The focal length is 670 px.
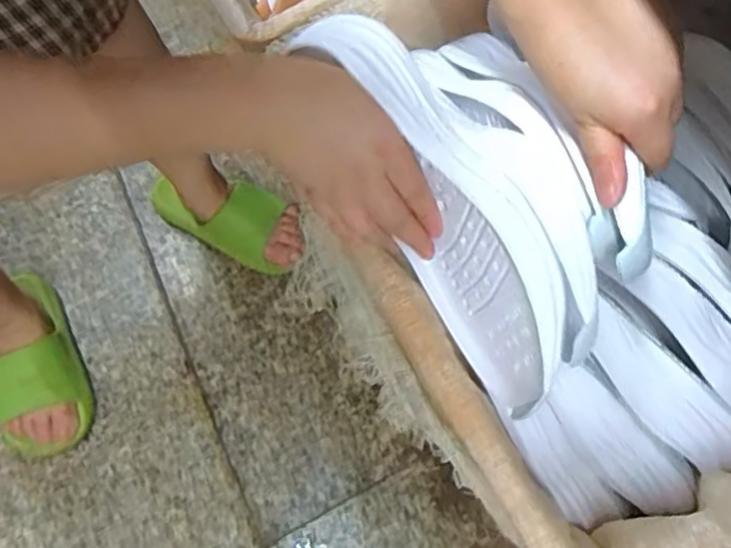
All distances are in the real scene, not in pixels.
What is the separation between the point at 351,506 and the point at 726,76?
65.4 cm

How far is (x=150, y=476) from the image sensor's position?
0.893 metres

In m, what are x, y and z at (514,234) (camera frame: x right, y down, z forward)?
(0.087, -0.024, 0.377)

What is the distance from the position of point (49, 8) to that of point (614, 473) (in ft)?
1.853

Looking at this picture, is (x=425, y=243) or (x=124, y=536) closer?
(x=425, y=243)

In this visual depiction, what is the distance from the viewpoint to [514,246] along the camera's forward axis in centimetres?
37.7

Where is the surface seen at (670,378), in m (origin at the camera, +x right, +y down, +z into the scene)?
(0.223, 0.075, 0.475)

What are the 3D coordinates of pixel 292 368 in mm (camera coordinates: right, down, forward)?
(-93, 123, 932)

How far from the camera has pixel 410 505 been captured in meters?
0.865

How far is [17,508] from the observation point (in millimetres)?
894

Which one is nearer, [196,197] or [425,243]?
[425,243]

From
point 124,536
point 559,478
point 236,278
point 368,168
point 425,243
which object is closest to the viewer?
point 368,168

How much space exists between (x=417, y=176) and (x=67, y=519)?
711mm

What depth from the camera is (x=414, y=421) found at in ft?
1.573

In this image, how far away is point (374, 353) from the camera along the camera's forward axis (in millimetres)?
489

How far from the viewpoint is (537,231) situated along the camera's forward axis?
37.4cm

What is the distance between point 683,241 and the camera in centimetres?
45.8

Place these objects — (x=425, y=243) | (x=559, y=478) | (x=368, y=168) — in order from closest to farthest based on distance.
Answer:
(x=368, y=168)
(x=425, y=243)
(x=559, y=478)

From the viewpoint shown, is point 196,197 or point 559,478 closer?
point 559,478

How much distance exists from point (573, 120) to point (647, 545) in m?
0.239

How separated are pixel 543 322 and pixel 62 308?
0.783 metres

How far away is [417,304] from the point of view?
0.445m

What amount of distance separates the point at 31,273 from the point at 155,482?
345mm
